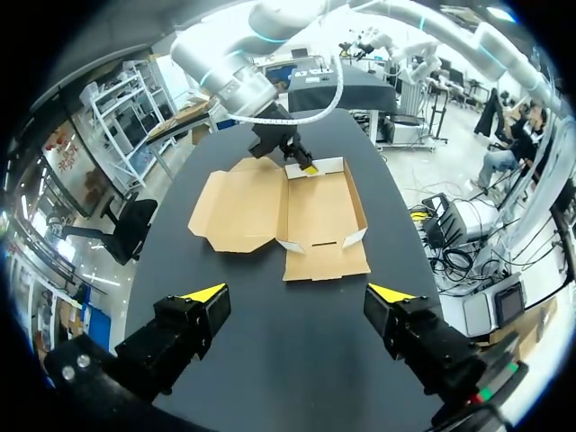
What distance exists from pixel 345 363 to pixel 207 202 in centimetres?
38.6

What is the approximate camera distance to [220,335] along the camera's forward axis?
27.1cm

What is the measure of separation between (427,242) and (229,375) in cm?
116.8

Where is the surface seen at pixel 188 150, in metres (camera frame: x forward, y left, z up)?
(2.387, 1.631, 1.089)

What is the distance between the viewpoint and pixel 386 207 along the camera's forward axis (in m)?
0.368

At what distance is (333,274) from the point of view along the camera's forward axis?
30.3cm

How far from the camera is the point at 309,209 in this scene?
1.305ft

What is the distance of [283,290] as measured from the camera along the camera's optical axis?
0.307 metres

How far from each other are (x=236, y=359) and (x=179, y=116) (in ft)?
5.551

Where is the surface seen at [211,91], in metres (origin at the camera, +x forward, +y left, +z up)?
(0.254, 0.153, 0.236)

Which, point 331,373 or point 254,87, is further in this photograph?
point 254,87

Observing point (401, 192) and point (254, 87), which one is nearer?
point (254, 87)

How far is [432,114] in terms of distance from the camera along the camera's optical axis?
1.394m

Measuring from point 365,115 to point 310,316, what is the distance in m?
2.106

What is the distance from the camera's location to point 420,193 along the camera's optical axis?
128.5 cm

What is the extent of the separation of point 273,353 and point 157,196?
2.402m

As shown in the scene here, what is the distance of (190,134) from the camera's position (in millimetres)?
2836

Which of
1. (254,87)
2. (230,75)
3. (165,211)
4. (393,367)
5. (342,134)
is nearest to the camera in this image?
(393,367)

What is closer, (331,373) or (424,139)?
(331,373)

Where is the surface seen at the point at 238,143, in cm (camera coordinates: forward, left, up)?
(64.5, 21.5, 29.7)

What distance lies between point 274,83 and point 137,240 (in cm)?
378.9

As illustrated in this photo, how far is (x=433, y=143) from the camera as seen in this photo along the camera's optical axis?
148.1cm

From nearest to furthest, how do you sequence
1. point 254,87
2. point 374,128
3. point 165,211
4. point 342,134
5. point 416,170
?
point 254,87
point 165,211
point 342,134
point 374,128
point 416,170
